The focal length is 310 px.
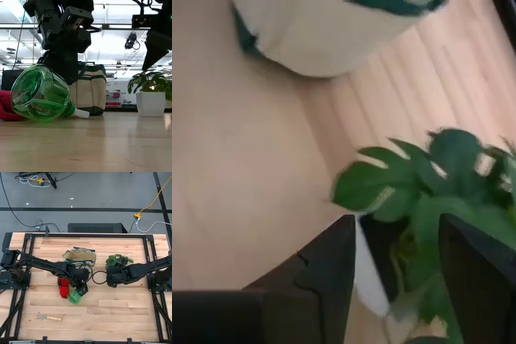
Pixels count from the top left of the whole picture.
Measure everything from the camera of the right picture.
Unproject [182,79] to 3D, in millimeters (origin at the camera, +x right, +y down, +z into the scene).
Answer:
(-107, -61, 216)

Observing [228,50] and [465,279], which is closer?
[465,279]

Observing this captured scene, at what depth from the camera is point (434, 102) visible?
29.2 cm

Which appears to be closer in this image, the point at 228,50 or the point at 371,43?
the point at 371,43

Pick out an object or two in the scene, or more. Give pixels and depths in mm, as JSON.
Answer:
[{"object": "plant", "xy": [450, 191], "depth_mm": 136}]

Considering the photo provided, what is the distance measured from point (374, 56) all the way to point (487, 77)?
14.0 cm

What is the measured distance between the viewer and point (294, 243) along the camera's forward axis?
0.221 metres

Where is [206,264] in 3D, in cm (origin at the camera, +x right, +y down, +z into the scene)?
(-8.4, 5.7, 19.9)

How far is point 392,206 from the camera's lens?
0.439ft

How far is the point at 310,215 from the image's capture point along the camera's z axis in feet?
0.750

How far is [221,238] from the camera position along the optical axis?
0.673 feet

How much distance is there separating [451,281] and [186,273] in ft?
0.547

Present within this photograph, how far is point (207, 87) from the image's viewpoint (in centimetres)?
22.1

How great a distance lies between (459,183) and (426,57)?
0.657 feet

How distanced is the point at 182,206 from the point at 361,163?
0.125 metres

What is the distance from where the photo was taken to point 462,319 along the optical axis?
0.083 m

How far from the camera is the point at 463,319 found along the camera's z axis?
0.083 m

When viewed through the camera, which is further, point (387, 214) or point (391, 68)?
point (391, 68)
